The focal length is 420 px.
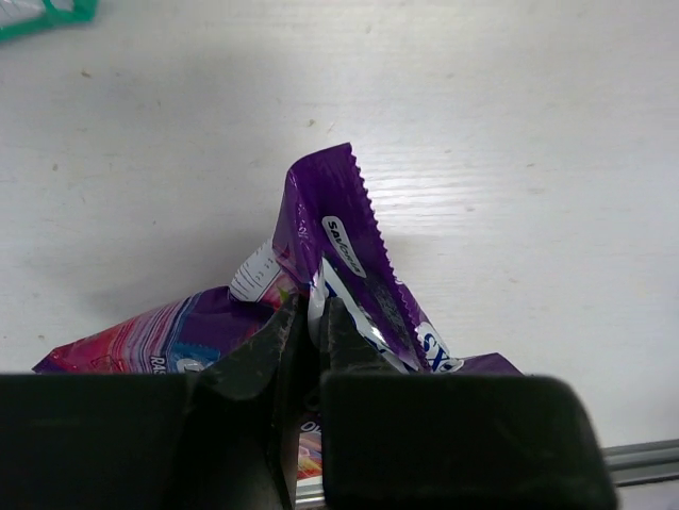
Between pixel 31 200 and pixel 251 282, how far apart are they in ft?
0.370

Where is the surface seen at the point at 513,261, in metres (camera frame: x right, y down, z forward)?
(0.098, 0.004, 0.236)

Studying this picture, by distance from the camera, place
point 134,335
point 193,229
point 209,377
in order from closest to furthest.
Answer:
point 209,377, point 134,335, point 193,229

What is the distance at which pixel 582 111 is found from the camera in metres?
0.206

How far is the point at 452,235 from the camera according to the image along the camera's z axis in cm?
22.4

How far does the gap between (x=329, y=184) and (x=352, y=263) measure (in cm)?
2.7

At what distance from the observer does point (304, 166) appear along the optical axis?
121 millimetres

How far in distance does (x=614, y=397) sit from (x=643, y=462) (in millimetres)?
92

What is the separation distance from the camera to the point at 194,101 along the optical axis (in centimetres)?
17.7

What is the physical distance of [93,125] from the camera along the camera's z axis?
174 millimetres

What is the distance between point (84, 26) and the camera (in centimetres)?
15.9

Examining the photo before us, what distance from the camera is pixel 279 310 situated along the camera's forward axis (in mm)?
126

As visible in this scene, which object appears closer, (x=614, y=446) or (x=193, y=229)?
(x=193, y=229)

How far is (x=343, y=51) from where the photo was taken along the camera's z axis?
0.178 meters

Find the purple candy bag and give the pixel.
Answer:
(337, 250)

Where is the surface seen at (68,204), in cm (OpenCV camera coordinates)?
(-12.3, -2.3, 18.6)

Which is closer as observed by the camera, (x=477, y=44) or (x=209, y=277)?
(x=477, y=44)

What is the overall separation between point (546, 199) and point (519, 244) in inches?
1.07
